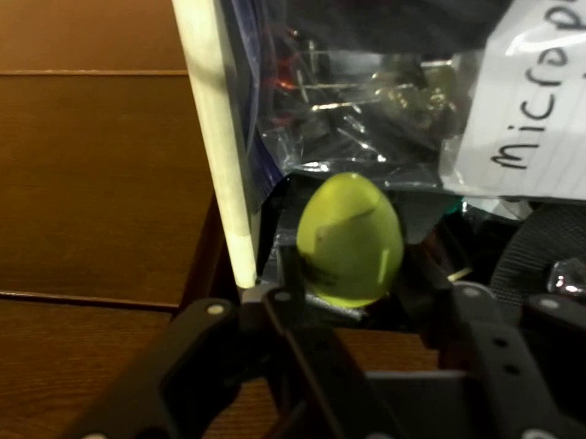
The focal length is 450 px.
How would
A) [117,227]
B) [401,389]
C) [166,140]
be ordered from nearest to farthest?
[401,389] → [117,227] → [166,140]

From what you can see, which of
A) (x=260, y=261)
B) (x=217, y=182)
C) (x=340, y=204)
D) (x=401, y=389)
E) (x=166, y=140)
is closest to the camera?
(x=401, y=389)

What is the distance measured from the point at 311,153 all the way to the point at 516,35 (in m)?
0.087

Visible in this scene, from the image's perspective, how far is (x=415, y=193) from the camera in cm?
20.2

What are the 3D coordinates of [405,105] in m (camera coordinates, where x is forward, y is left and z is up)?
(0.167, -0.041, 0.042)

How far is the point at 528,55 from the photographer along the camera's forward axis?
0.471 ft

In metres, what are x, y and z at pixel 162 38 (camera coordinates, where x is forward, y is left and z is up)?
(0.400, 0.119, 0.164)

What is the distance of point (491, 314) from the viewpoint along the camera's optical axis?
0.118 meters

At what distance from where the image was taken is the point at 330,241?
0.147 metres

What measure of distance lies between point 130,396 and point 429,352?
149 mm

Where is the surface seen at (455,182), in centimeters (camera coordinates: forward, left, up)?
(18.9, -6.7, 1.5)

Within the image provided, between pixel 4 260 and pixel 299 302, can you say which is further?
pixel 4 260

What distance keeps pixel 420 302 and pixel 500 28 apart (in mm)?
87

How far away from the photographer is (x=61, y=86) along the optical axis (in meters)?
0.354

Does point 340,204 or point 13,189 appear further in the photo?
point 13,189

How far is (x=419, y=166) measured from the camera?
0.189 meters

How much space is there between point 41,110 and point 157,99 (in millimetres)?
90

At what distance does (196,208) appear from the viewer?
26.2 cm

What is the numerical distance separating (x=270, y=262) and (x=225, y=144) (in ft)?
0.239

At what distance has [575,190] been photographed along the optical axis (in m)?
0.179

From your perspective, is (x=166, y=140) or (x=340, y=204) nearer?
(x=340, y=204)

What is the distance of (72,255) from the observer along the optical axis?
24.2cm

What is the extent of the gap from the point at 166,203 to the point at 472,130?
174 millimetres
